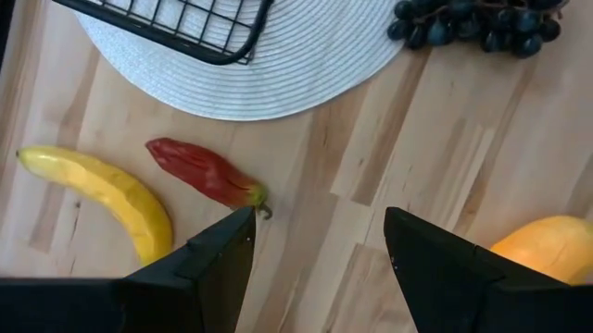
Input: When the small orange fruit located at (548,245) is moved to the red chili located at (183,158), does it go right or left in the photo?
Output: left
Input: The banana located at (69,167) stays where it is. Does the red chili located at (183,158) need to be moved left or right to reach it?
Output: left
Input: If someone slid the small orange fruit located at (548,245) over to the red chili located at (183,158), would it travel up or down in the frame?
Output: up
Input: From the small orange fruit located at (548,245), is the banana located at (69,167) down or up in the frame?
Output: up
